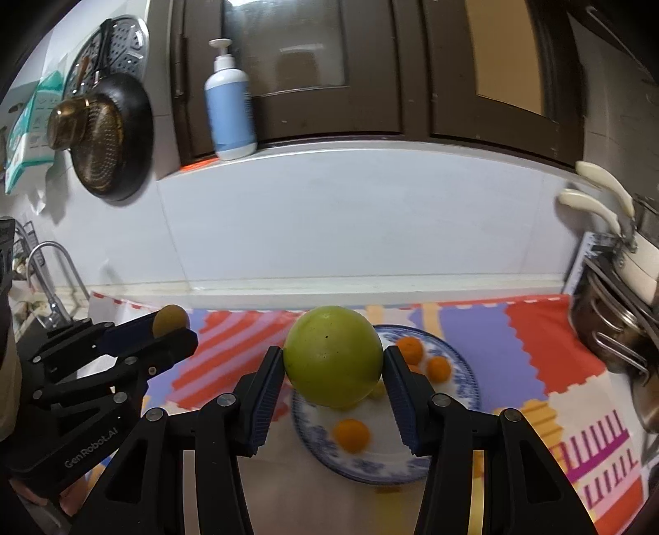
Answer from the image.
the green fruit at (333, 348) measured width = 4.3 cm.
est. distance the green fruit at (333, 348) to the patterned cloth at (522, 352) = 35.2 cm.
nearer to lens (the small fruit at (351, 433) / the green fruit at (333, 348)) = The green fruit.
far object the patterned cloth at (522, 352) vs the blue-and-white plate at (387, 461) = The patterned cloth.
